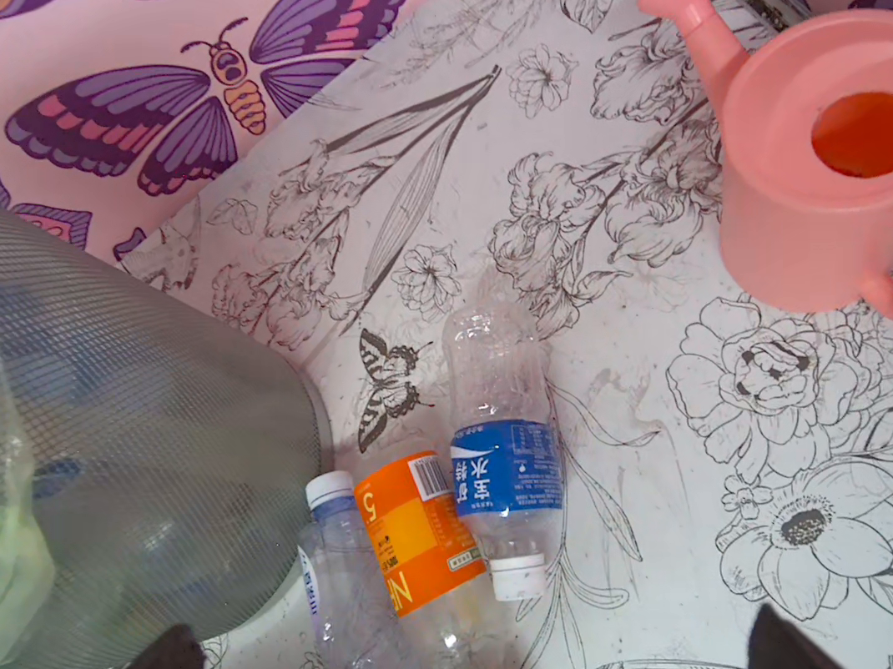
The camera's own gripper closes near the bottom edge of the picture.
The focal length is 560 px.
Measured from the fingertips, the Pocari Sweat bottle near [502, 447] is 8.8 in away.
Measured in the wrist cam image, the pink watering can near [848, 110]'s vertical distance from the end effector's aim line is 2.4 in up.
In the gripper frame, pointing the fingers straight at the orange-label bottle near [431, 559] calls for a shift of 1.1 in left and 6.4 in down.
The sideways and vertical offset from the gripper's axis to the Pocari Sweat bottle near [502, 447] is 0.5 in right and 4.1 in down.
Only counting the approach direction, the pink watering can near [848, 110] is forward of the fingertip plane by 7.9 in.
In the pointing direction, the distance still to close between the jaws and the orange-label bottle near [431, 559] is 6.8 in.
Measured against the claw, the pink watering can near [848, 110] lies right.
